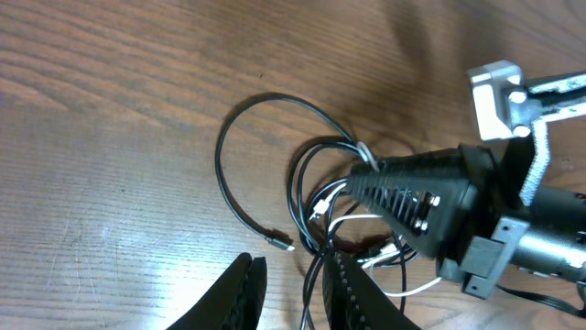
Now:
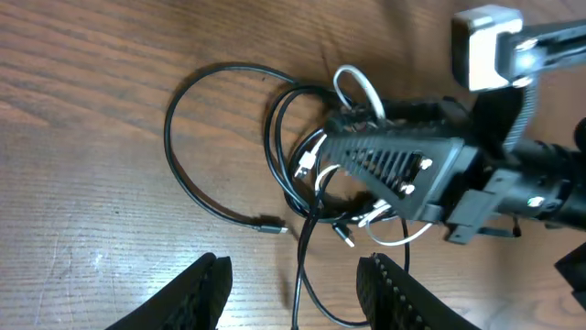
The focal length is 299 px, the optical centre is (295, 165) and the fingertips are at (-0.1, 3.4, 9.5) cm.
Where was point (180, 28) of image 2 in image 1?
[186, 27]
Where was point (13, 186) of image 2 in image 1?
[35, 161]
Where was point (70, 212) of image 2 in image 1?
[82, 187]
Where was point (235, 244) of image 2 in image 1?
[229, 227]
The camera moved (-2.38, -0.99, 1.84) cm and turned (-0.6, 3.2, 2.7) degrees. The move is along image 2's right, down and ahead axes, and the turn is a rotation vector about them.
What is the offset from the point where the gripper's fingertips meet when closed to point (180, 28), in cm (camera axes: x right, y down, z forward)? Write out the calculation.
Match in image 1: (186, 27)
Lens distortion: small
Corrected for the turn = (186, 27) rotated by (0.6, -3.2, -2.7) degrees = (159, 26)
Disparity in x = 159 - 180 = -21 px
Pixels from centre = 159 - 295 = -136 px
Depth = (focal length * move right - pixels from centre * move ahead) / disparity = (299 * (-2.38) - (-136) * 1.84) / (-21) = (-711.62 - (-250.24)) / (-21) = -461.38 / (-21) = 22.0 cm
Right of the camera = (x - centre x) * depth / focal length = (180 - 295) * 22.0 / 299 = -8.5 cm
Down from the camera = (y - centre y) * depth / focal length = (28 - 165) * 22.0 / 299 = -10.1 cm
Offset = (right, down, depth) - fingertips = (-8.5, -10.1, 22.0) - (-0.1, 3.4, 9.5) = (-8.4, -13.5, 12.5) cm
Would the fingertips close on that exact spot? no
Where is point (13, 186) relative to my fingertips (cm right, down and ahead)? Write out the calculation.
Match in image 1: (35, 161)
Lens distortion: small
Corrected for the turn = (35, 161) rotated by (0.6, -3.2, -2.7) degrees = (4, 171)
Disparity in y = 171 - 186 = -15 px
Pixels from centre = 171 - 165 = 6 px
Depth = (focal length * move down - pixels from centre * move ahead) / disparity = (299 * (-0.99) - 6 * 1.84) / (-15) = (-296.01 - 11.04) / (-15) = -307.05 / (-15) = 20.5 cm
Right of the camera ≈ -19.6 cm
Down from the camera ≈ 1.5 cm
Offset = (right, down, depth) - fingertips = (-19.6, 1.5, 20.5) - (-0.1, 3.4, 9.5) = (-19.5, -1.9, 11.0) cm
Would the fingertips close on that exact spot? no
